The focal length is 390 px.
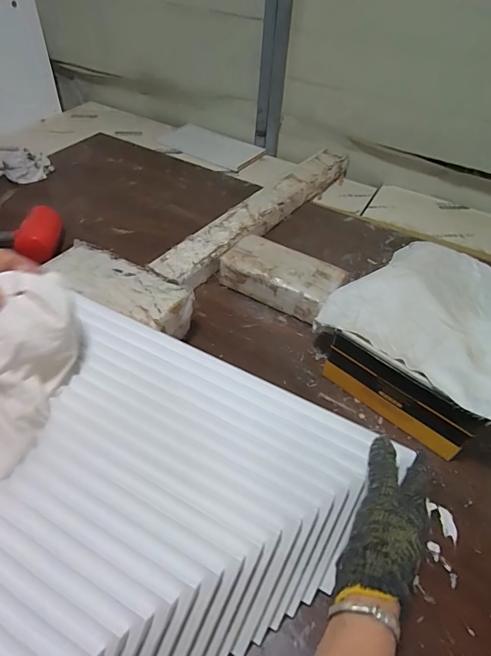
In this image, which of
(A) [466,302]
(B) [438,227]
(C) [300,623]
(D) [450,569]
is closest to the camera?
(C) [300,623]

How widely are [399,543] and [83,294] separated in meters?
0.459

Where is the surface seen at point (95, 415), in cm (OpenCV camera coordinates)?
(-16.0, 9.3, 41.9)

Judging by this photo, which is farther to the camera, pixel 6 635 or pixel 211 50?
pixel 211 50

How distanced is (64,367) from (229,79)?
1.060m

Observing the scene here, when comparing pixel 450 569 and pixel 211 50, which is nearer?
pixel 450 569

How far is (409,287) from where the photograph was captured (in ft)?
1.840

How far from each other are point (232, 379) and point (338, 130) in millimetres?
859

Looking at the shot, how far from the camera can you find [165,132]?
1179mm

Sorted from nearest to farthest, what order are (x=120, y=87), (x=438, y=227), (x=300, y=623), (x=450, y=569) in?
(x=300, y=623) < (x=450, y=569) < (x=438, y=227) < (x=120, y=87)

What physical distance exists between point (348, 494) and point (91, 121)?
1.300 m

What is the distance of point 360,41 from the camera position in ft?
3.020

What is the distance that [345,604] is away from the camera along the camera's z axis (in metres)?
0.293

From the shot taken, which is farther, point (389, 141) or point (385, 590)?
point (389, 141)

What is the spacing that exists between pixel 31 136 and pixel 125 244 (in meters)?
0.610

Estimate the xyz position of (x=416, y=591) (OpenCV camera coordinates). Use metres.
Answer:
(0.177, 0.272, 0.408)

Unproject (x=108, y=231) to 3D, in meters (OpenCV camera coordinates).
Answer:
(-0.280, -0.197, 0.803)

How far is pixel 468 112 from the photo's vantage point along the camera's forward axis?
91.5 cm

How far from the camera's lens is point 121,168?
0.993 m

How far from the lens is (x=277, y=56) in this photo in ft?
3.339

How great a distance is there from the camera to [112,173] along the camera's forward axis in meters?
0.974

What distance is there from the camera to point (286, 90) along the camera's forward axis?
1.033m

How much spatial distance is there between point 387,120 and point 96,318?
0.882 m
